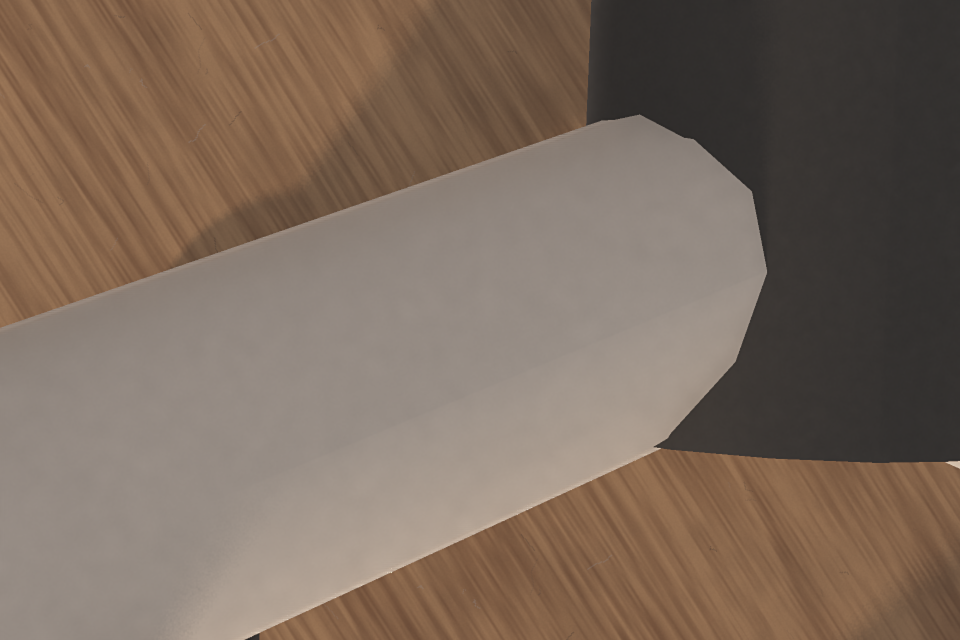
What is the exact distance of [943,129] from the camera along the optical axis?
27.3 centimetres

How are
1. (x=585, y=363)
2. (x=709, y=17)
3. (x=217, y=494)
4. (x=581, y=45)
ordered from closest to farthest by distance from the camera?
(x=217, y=494) → (x=585, y=363) → (x=709, y=17) → (x=581, y=45)

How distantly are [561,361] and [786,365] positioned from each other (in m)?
0.05

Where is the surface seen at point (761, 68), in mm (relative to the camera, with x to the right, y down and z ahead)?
(58, -51, 270)

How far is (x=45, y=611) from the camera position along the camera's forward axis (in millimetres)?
218

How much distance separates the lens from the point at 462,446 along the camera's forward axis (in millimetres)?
246

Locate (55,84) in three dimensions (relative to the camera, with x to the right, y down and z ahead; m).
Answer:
(-0.193, -0.107, 0.599)

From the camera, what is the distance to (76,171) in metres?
0.60

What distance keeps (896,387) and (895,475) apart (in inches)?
13.87

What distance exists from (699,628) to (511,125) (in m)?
0.24

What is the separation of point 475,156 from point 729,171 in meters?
0.34

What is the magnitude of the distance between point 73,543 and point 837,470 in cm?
44.8

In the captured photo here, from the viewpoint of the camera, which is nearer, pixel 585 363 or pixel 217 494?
pixel 217 494

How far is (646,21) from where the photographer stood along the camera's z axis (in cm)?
28.6

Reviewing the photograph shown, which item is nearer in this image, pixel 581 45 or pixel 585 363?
pixel 585 363

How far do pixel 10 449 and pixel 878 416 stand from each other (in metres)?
0.17

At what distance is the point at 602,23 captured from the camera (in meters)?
0.30

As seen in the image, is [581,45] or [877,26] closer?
[877,26]

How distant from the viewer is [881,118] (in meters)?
0.27

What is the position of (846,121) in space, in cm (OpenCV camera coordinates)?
(7.4, -4.0, 26.7)

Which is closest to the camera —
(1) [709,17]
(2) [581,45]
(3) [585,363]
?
(3) [585,363]

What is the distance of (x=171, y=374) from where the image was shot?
0.23m

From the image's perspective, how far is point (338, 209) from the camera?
0.60 metres
